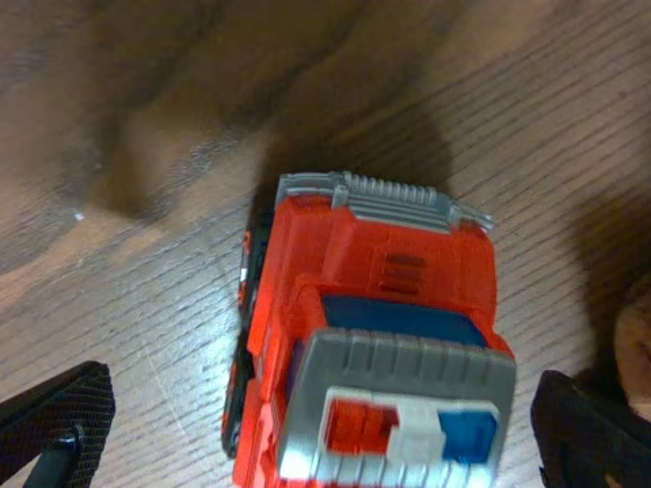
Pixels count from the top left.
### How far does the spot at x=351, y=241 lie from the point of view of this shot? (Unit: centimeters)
9.1

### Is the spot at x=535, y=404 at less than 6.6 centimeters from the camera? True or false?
false

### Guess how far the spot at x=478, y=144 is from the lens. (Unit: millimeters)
129

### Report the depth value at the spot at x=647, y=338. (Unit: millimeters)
126

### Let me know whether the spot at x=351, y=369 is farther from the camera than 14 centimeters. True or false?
false

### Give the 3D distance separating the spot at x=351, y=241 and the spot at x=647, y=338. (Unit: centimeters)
9.7

